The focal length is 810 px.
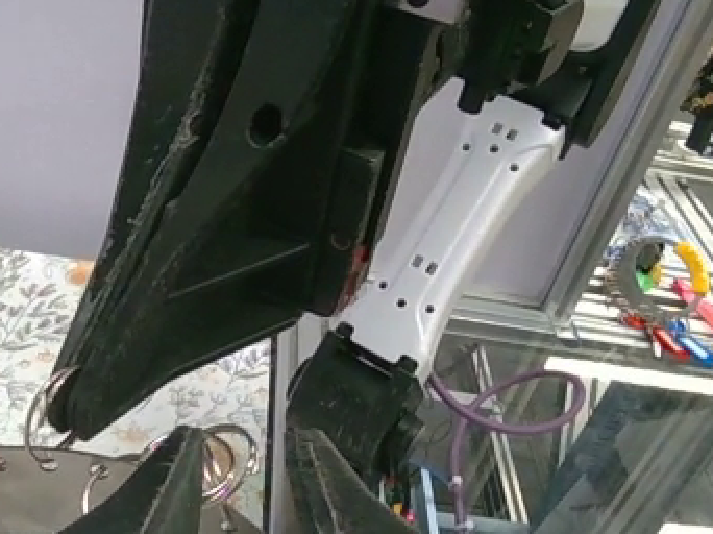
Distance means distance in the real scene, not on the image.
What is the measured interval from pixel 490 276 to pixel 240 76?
28.37 inches

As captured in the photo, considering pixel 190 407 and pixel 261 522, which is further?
pixel 190 407

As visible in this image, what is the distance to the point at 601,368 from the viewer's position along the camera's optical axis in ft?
2.75

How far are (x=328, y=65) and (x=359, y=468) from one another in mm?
373

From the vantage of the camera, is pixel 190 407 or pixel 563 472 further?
pixel 563 472

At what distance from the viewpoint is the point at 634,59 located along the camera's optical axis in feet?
1.83

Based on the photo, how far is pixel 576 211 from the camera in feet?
2.77

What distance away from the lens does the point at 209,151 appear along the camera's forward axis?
0.18m

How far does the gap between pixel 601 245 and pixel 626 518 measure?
0.28 metres

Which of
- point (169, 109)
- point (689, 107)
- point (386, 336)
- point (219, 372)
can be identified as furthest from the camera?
point (689, 107)

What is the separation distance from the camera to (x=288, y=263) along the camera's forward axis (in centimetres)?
21.8

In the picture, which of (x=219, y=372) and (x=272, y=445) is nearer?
(x=272, y=445)

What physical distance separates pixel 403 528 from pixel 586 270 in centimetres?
80.1

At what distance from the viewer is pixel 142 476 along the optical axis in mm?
109

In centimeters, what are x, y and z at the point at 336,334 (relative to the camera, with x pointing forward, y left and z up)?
(53.1, 1.4, -4.5)

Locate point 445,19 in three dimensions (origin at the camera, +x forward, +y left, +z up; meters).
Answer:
(0.193, -0.019, 0.055)

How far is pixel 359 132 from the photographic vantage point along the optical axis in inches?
8.37

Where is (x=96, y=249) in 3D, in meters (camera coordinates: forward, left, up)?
(0.836, 0.274, 0.019)

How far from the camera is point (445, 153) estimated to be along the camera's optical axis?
803mm

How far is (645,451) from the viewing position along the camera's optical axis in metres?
0.75

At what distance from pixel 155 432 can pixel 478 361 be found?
33.4cm

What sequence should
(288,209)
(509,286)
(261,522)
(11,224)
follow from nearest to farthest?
(288,209)
(261,522)
(11,224)
(509,286)

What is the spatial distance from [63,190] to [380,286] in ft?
1.36
